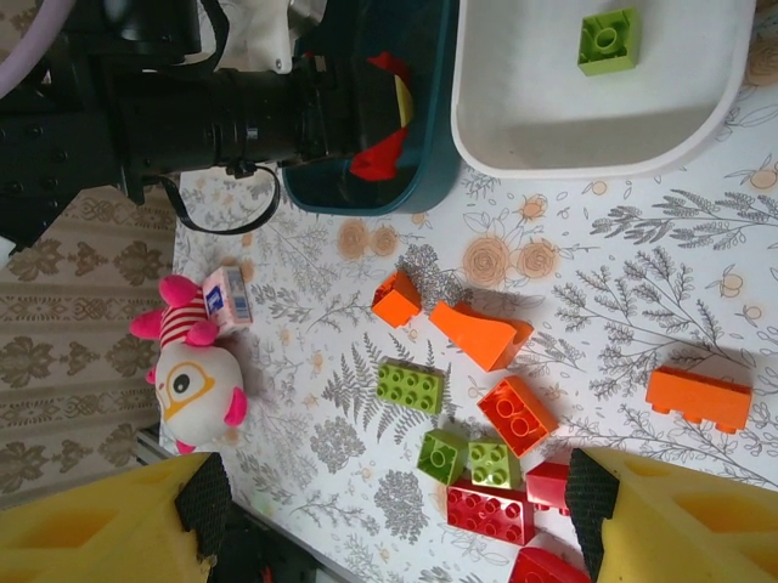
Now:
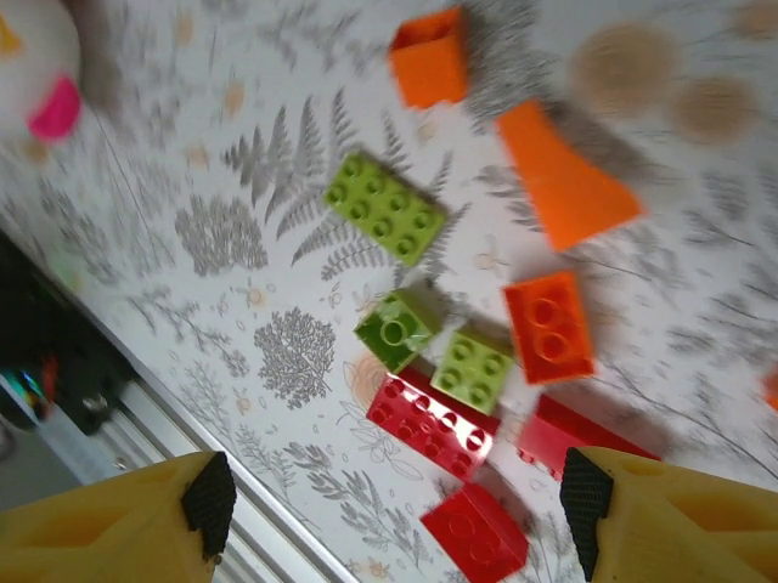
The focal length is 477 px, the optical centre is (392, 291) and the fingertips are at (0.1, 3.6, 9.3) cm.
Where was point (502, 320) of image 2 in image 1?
[489, 423]
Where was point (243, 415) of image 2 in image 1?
[387, 563]
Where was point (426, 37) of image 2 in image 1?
[387, 291]
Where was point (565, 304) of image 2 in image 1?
[514, 397]
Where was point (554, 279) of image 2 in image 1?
[501, 386]
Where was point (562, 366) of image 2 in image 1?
[531, 436]
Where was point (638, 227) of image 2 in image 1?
[539, 334]
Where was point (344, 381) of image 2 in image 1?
[434, 508]
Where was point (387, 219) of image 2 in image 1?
[412, 392]
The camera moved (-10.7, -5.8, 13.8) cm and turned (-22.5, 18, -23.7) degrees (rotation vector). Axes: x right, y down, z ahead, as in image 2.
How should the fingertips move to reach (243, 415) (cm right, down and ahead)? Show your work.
Match in image 1: (387, 563)
Lens distortion: small
Without the rotation = (387, 563) rotated by (22.5, -18, 23.7) degrees = (175, 313)
Disparity in y = 313 - 415 = -102 px
Pixels from centre = 313 - 291 = 22 px
Depth = (focal length · move down - pixels from centre · move ahead) / disparity = (477 · (-5.8) - 22 · 13.8) / (-102) = (-2766.6 - 303.6) / (-102) = -3070.2 / (-102) = 30.1 cm
Right of the camera = (x - centre x) · depth / focal length = (243 - 392) · 30.1 / 477 = -9.4 cm
Down from the camera = (y - centre y) · depth / focal length = (415 - 291) · 30.1 / 477 = 7.8 cm
Offset = (right, down, depth) - fingertips = (-9.4, 7.8, 30.1) - (0.1, 3.6, 9.3) = (-9.5, 4.2, 20.8) cm
Would the fingertips close on that exact spot? no
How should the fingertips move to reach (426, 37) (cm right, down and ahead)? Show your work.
Match in image 1: (387, 291)
Lens distortion: small
Without the rotation = (387, 291) rotated by (22.5, -18, 23.7) degrees = (270, 55)
Disparity in x = 270 - 426 = -156 px
Pixels from centre = 270 - 392 = -122 px
Depth = (focal length · move right - pixels from centre · move ahead) / disparity = (477 · (-10.7) - (-122) · 13.8) / (-156) = (-5103.9 - (-1683.6)) / (-156) = -3420.3 / (-156) = 21.9 cm
Right of the camera = (x - centre x) · depth / focal length = (426 - 392) · 21.9 / 477 = 1.6 cm
Down from the camera = (y - centre y) · depth / focal length = (37 - 291) · 21.9 / 477 = -11.7 cm
Offset = (right, down, depth) - fingertips = (1.6, -11.7, 21.9) - (0.1, 3.6, 9.3) = (1.5, -15.3, 12.6) cm
Would the fingertips close on that exact spot? no
